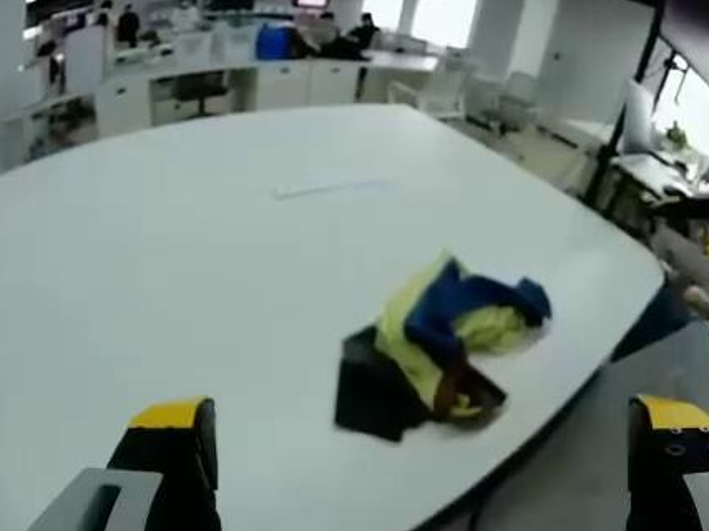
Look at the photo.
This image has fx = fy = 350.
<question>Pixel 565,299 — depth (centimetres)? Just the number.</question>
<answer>49.9</answer>
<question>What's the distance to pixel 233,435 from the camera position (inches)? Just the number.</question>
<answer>12.1</answer>
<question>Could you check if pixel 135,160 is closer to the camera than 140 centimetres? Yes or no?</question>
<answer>yes</answer>
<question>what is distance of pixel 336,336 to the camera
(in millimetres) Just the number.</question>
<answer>422</answer>
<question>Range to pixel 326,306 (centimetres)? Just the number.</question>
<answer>45.9</answer>
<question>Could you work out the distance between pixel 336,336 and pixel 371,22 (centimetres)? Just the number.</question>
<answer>509.9</answer>
